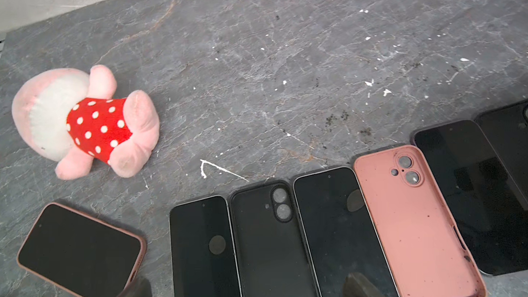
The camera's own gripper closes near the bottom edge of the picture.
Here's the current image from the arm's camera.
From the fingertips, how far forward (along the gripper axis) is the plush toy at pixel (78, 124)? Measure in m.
0.208 meters
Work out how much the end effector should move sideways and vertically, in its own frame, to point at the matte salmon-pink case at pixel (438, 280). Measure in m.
Right: 0.183 meters, down: 0.118 meters
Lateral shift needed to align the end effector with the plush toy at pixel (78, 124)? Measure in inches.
Left: 7.7 inches
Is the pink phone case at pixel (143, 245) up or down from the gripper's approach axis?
Down
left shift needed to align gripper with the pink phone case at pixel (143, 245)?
Yes
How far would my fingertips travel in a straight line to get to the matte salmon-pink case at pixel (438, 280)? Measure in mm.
238 millimeters
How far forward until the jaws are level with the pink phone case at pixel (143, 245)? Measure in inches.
5.7 inches
